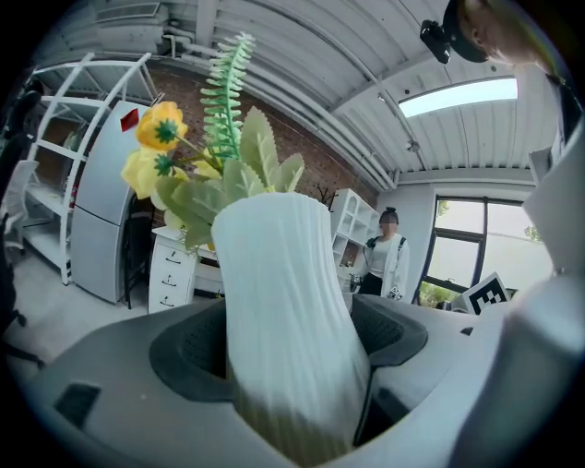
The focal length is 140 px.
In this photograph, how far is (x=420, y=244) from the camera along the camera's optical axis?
1.836 m

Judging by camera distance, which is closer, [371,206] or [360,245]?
[360,245]

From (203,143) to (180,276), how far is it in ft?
4.495

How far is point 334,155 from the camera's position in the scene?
2.064m

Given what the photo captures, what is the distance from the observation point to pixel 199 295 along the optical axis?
1.373m

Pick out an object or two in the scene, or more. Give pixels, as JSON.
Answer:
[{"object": "white ribbed vase", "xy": [287, 340]}]

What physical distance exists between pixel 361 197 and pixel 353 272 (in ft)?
4.701

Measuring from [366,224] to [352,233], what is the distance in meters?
0.377

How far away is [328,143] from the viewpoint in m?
1.955

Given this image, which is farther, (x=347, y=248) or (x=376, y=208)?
(x=376, y=208)

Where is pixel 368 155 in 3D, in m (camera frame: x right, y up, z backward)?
(1.164, 1.203, -1.810)

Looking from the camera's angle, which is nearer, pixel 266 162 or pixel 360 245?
pixel 266 162

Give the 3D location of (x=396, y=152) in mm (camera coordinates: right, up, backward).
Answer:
(1801, 1413, -1881)

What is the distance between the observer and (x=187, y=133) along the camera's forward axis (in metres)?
1.112

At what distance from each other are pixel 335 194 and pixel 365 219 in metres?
0.672

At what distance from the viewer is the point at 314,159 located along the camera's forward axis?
1.900 meters

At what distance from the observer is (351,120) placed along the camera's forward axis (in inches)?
65.90

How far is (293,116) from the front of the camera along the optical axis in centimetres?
160.5
